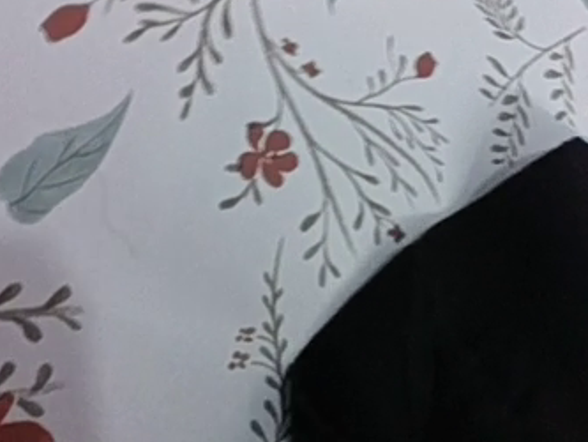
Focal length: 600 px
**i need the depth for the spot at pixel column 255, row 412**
0.110 m

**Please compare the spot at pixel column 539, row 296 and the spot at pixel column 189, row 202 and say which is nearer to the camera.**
the spot at pixel column 189, row 202

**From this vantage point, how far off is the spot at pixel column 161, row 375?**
0.104 m

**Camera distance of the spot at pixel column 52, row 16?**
0.107 m

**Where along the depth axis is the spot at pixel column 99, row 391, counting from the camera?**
0.098 m

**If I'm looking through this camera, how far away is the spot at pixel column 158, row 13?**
0.117 m

